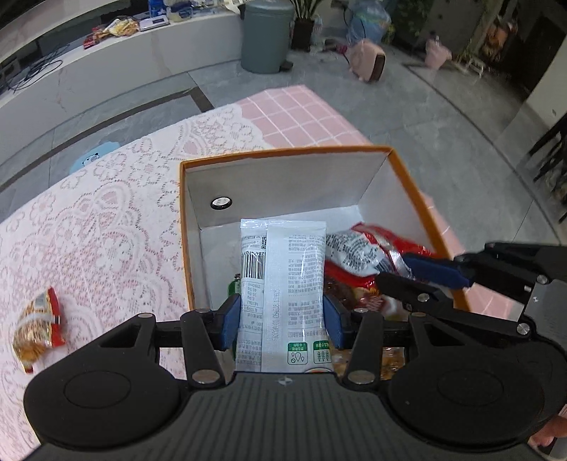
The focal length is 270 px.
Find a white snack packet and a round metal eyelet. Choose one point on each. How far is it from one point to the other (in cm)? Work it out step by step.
White snack packet: pixel (283, 283), depth ~ 14.3 cm
Round metal eyelet: pixel (221, 203), depth ~ 26.2 cm
Offset across the image ~ 8.7 cm
Depth offset = 26.2 - 14.3 = 11.9 cm
Total distance = sqrt(offset across the image**2 + depth offset**2) = sqrt(8.7**2 + 11.9**2) = 14.7 cm
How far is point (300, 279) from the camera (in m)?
0.144
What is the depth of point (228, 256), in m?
0.288
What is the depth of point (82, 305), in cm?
23.4
